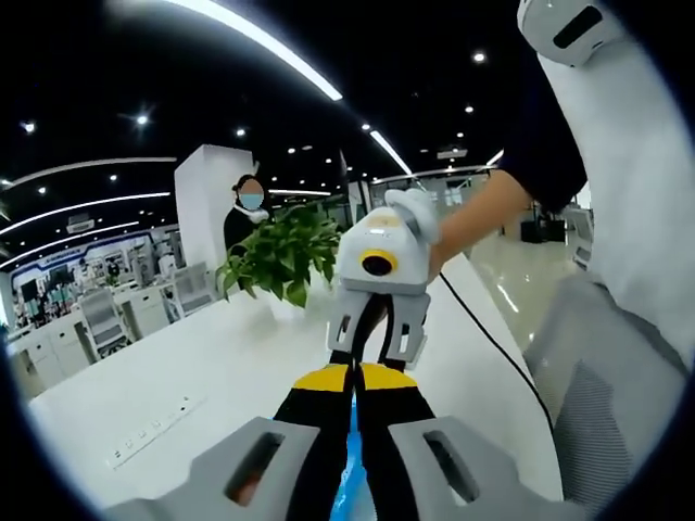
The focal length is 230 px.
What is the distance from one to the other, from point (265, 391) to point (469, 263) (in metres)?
0.960

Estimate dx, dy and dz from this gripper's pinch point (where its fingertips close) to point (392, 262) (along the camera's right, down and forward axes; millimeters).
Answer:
(26, -58, 51)

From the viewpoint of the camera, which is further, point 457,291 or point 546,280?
point 546,280

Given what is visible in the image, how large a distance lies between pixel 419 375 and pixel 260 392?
11.59 inches

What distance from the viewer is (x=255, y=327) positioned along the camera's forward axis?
0.666 meters

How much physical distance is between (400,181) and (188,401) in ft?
20.601

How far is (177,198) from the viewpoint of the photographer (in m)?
2.932

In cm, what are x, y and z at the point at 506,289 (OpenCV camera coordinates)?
(209.7, 38.2, 258.8)

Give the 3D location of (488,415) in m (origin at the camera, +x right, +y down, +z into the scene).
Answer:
(0.186, 0.211, 0.219)

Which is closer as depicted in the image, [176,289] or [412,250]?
[412,250]

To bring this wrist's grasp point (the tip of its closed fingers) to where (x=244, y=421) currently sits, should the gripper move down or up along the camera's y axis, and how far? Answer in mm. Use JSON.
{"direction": "down", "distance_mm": 203}

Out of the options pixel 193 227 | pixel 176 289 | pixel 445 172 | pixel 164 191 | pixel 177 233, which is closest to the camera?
pixel 176 289

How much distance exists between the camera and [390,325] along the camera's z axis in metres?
0.191

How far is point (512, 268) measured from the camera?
3.223m

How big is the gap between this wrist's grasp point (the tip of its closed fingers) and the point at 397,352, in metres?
0.065

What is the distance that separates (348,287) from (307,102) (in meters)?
3.453

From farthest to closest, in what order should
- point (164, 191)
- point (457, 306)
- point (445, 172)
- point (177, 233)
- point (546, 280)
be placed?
point (445, 172) → point (177, 233) → point (164, 191) → point (546, 280) → point (457, 306)

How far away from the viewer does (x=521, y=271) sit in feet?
9.805

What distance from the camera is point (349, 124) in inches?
141.30

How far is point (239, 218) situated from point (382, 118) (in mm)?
3407

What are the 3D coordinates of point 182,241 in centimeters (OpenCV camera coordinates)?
(-280.9, -32.6, 304.8)

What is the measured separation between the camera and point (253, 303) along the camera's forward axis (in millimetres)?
927

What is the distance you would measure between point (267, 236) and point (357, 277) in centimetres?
54.0

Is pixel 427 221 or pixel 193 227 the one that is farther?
pixel 193 227

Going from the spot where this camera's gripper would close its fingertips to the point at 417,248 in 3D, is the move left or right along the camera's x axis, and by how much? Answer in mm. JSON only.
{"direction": "right", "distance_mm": 46}

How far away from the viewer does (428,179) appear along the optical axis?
18.277 feet

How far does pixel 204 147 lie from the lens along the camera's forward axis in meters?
2.541
